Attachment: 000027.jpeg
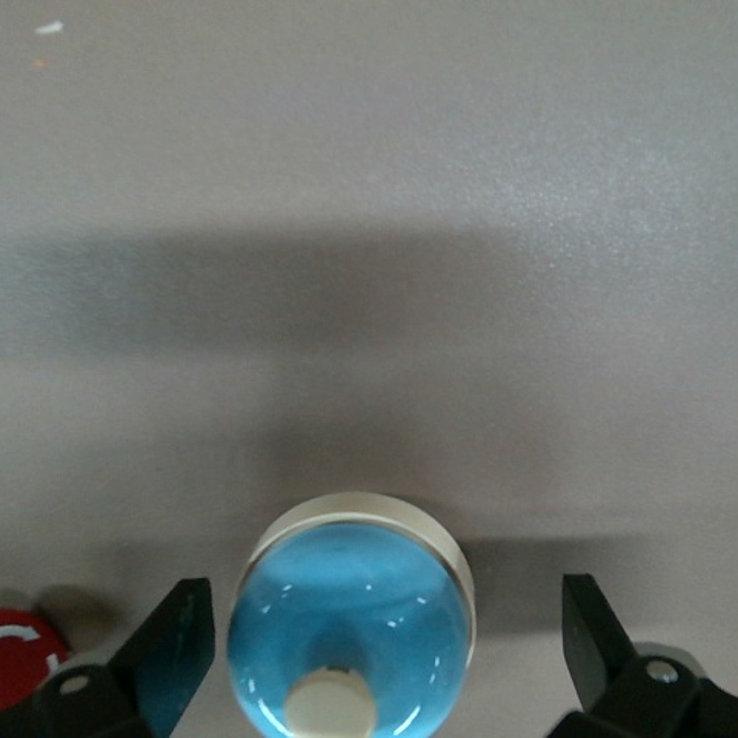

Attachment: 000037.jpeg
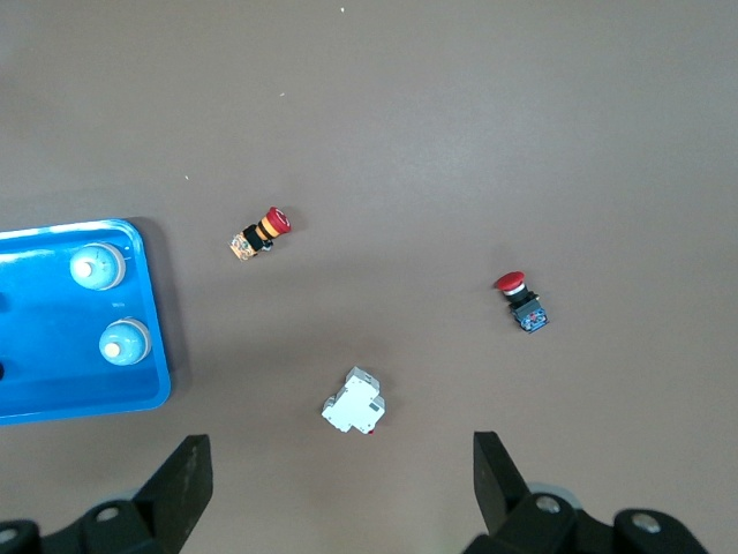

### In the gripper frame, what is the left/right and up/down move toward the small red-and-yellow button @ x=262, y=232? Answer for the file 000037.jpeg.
Shift it 126 mm to the left and 71 mm up.

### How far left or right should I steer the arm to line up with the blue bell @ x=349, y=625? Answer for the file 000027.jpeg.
6 mm to the left.

